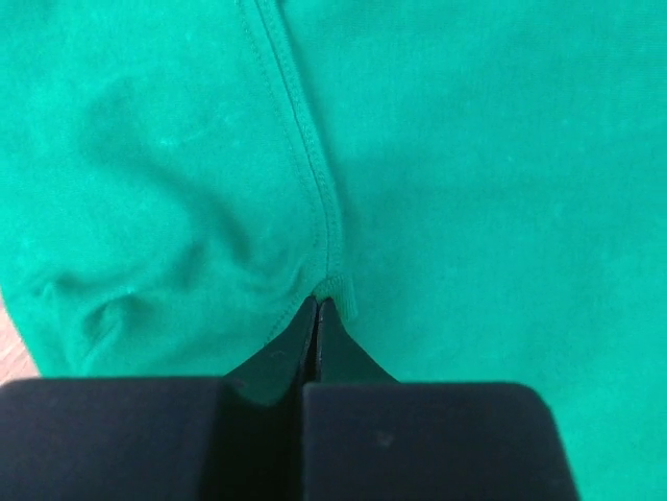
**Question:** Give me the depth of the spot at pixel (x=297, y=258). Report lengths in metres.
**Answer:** Around 0.152 metres.

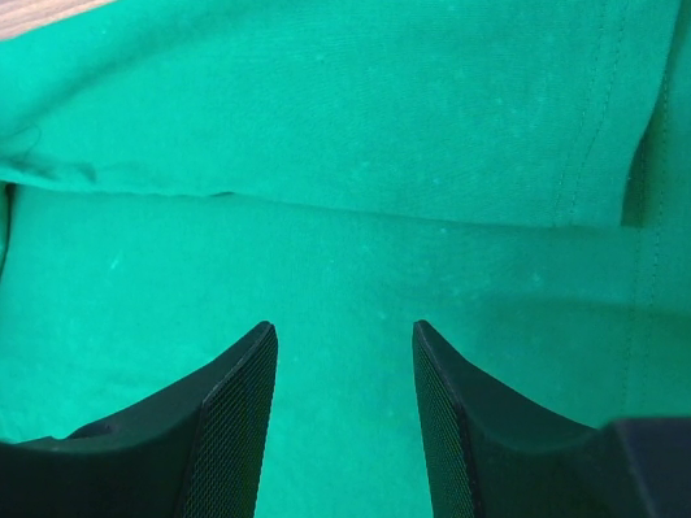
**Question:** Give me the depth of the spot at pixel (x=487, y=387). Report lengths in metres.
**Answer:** Around 0.093 metres.

